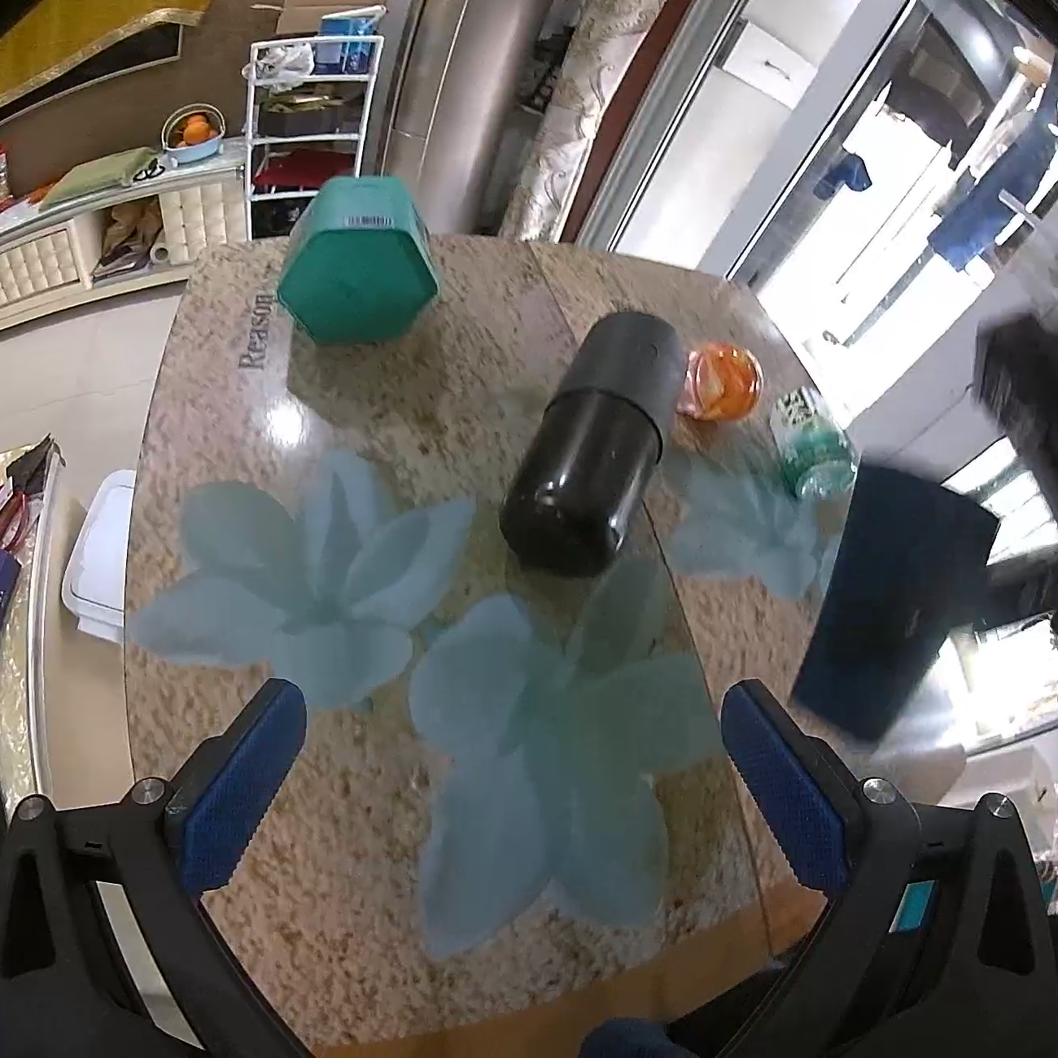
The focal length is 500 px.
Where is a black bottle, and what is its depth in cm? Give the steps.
Position in the image: (597, 446)
Opposite edges: (542, 419), (654, 468)
Apparent size = √((654 - 542)² + (468 - 419)²) = 122 px
True size ≈ 6.8 cm
Distance = focal length × true size / apparent size = 500 × 6.8 / 122 = 27.9 cm
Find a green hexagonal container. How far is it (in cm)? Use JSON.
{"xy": [358, 277], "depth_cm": 27.7}
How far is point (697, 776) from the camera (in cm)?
25.8
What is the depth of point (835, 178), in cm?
100.6
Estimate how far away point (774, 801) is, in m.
0.082
